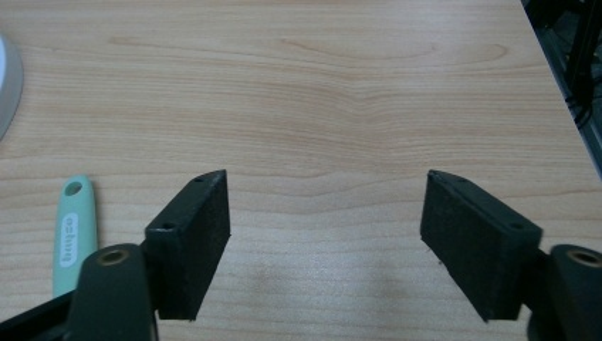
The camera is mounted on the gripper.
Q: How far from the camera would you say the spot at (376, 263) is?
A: 130 mm
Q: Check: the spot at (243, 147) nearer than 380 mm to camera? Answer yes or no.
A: yes
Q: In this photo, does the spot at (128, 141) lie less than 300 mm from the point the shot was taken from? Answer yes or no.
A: yes
